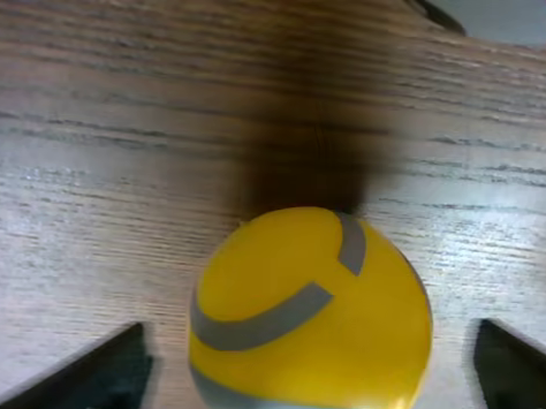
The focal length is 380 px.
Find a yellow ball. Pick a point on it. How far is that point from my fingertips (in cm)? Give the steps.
Where the fingertips would meet: at (312, 340), depth ~ 9.5 cm
Yellow ball: at (310, 333), depth ~ 6.7 cm
Ahead = object depth - fingertip depth = 6.7 - 9.5 = -2.8 cm
Right of the fingertips ~ 0.0 cm
Down from the fingertips ~ -1.1 cm
Straight-line distance = sqrt(ahead**2 + right**2 + down**2) = sqrt((-2.8)**2 + 0.0**2 + (-1.1)**2) = 3.0 cm
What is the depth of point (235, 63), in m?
0.088
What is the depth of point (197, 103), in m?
0.092
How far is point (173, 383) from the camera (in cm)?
15.6
